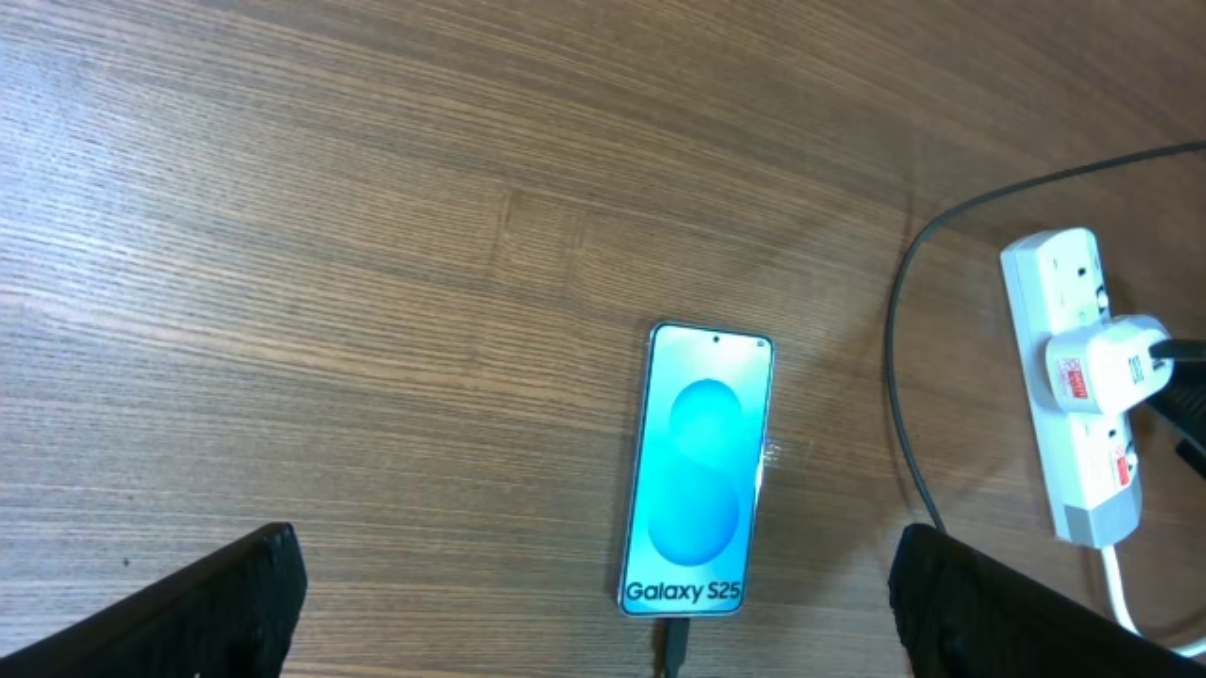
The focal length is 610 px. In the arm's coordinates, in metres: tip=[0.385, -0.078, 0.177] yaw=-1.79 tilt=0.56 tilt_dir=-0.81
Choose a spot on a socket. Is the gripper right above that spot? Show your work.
Socket: at (1052, 260)
Spot straight below the gripper: (461, 413)
Offset right in the image ~ 0.348 m
Offset up in the image ~ 0.086 m
Image right, in the arm's axes = (cos(yaw), sin(yaw)) = (cos(-1.79), sin(-1.79)) = (-0.217, -0.976)
Image up, in the arm's axes = (-sin(yaw), cos(yaw)) = (0.976, -0.217)
Move = offset right * image right + offset up * image up = 0.348 * (-0.217, -0.976) + 0.086 * (0.976, -0.217) = (0.008, -0.358) m
Goal = tip + move = (0.385, -0.078) + (0.008, -0.358) = (0.393, -0.436) m
Length of the move = sqrt(0.008**2 + (-0.358)**2) = 0.358 m
Lined up (within 0.02 m)? 0.358 >= 0.02, so no
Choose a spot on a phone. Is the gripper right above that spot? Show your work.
Phone: at (701, 434)
Spot straight below the gripper: (461, 413)
Offset right in the image ~ 0.119 m
Offset up in the image ~ -0.013 m
Image right, in the arm's axes = (cos(yaw), sin(yaw)) = (cos(-1.79), sin(-1.79)) = (-0.217, -0.976)
Image up, in the arm's axes = (-sin(yaw), cos(yaw)) = (0.976, -0.217)
Move = offset right * image right + offset up * image up = 0.119 * (-0.217, -0.976) + (-0.013) * (0.976, -0.217) = (-0.039, -0.113) m
Goal = tip + move = (0.385, -0.078) + (-0.039, -0.113) = (0.346, -0.191) m
Length of the move = sqrt((-0.039)**2 + (-0.113)**2) = 0.120 m
Lined up (within 0.02 m)? 0.120 >= 0.02, so no
